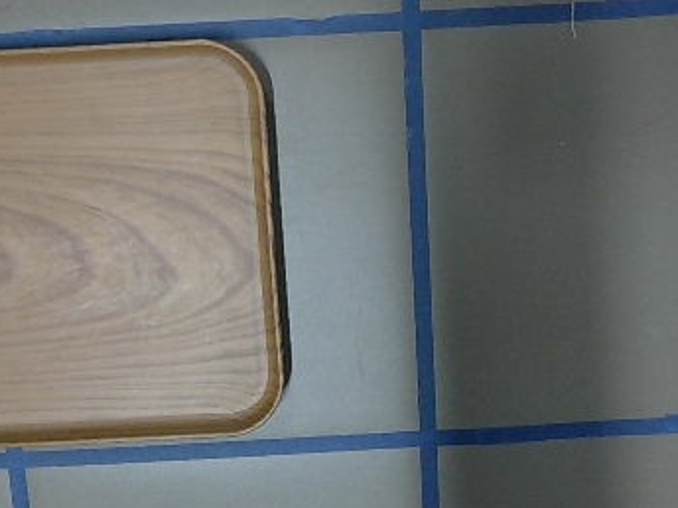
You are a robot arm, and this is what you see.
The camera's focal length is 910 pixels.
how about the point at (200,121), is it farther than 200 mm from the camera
Yes.
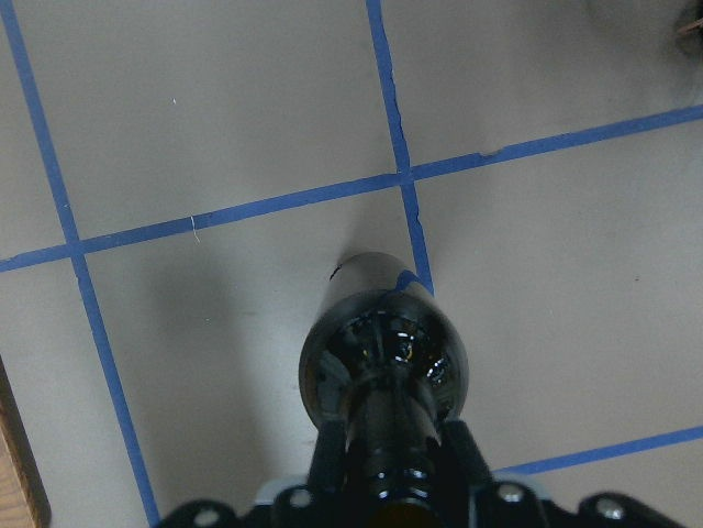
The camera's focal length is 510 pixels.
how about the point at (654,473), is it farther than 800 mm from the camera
No.
